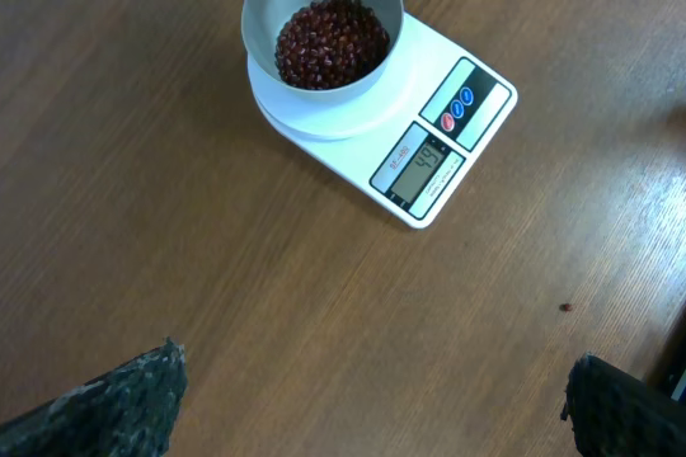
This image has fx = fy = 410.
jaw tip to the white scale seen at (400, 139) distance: 27.8 cm
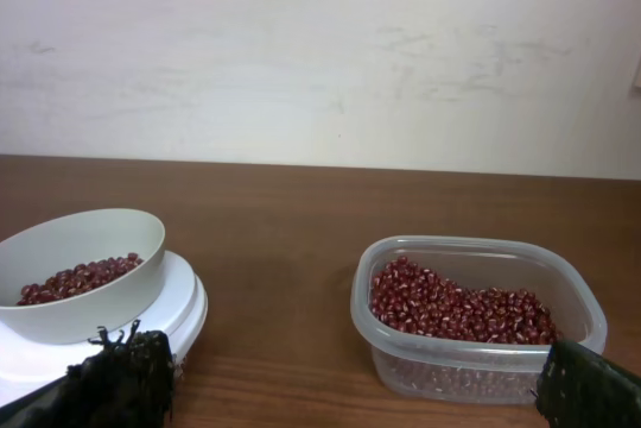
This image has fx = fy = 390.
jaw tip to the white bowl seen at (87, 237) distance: 32.7 cm
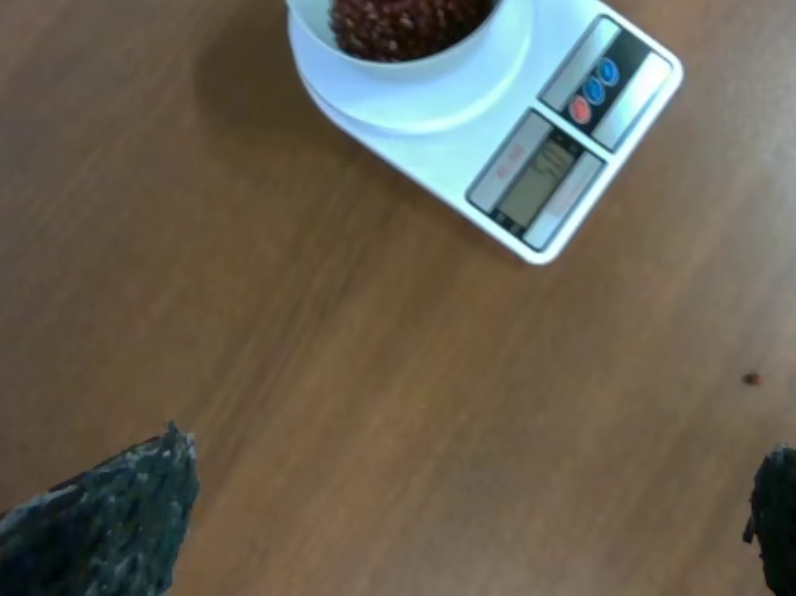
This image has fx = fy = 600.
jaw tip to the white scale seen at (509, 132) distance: 27.9 cm
